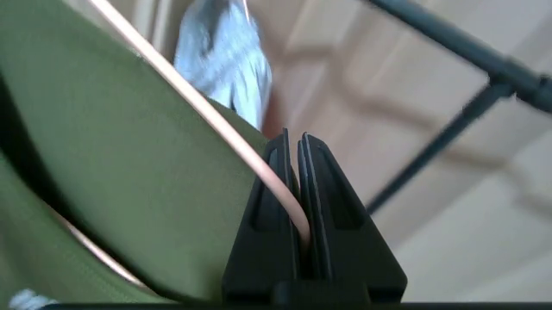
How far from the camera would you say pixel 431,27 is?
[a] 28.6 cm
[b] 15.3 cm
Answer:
a
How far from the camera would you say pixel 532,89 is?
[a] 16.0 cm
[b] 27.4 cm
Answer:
b
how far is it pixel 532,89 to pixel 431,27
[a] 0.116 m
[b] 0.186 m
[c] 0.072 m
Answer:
a
